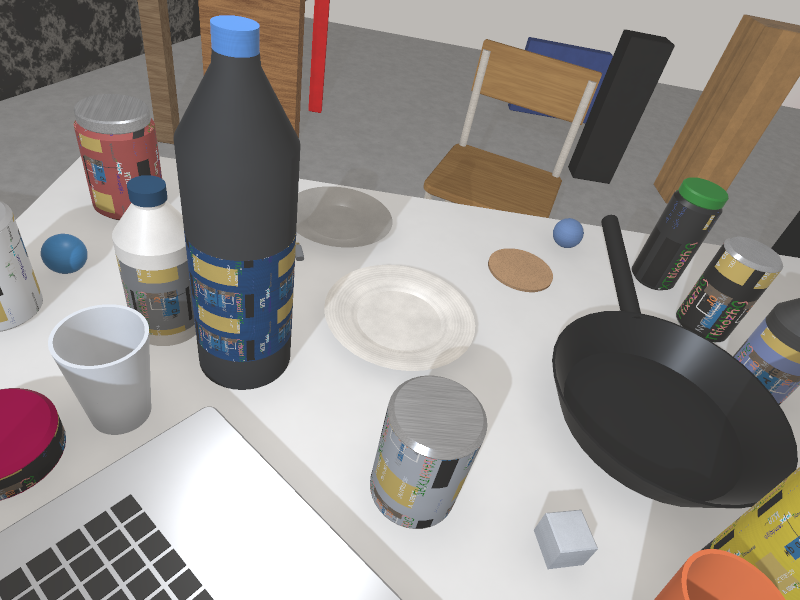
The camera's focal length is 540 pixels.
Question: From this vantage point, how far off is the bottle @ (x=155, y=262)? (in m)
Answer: 0.470

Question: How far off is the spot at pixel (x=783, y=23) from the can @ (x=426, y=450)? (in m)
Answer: 3.238

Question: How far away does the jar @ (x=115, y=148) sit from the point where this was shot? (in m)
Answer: 0.605

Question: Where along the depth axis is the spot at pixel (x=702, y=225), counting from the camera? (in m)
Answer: 0.674

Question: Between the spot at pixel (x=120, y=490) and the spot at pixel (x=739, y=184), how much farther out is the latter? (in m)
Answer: 3.064

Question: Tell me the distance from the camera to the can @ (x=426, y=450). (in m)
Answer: 0.370

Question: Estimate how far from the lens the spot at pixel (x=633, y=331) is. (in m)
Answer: 0.632

